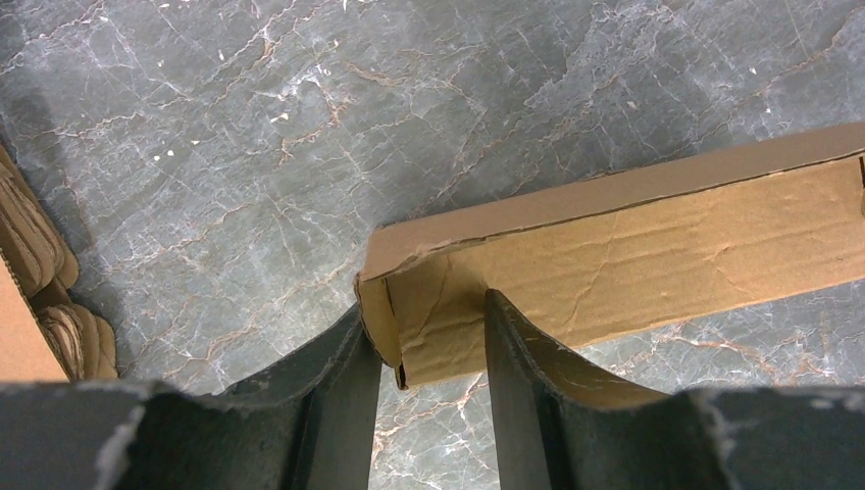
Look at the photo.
> Say whether the arm needs to shift left or right to align with the box @ [625, 252]. Tell me briefly.
The answer is right.
> Along the tool's pointing axis, how far past the tip is the box @ [625, 252]? Tell me briefly.
It's 13 mm.
